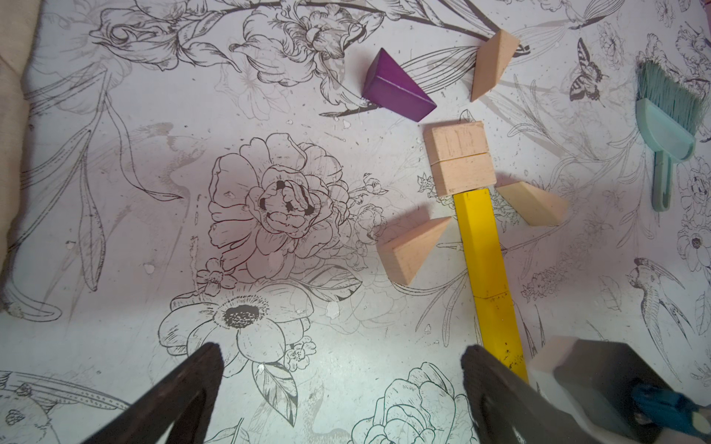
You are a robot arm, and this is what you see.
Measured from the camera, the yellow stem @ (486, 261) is two hundred twenty-six millimetres away.
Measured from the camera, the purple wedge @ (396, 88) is one hundred ninety-seven millimetres away.
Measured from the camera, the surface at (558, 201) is two hundred thirty-nine millimetres away.
